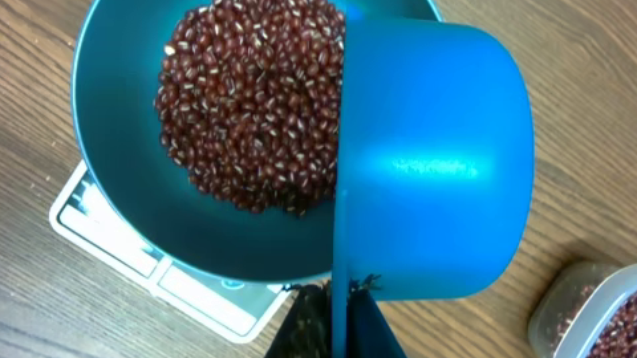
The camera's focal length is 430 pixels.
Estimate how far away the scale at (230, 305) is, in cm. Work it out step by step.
Actual span ≈ 15.1 cm
Opposite edges: (59, 193), (267, 320)
Span in the image = sqrt((267 - 59)^2 + (320 - 193)^2) = 244 px
Distance = focal length * actual span / span in the image = 430 * 15.1 / 244 = 26.6 cm
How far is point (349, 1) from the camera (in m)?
0.233
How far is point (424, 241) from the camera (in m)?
0.100
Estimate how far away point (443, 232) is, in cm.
10.0
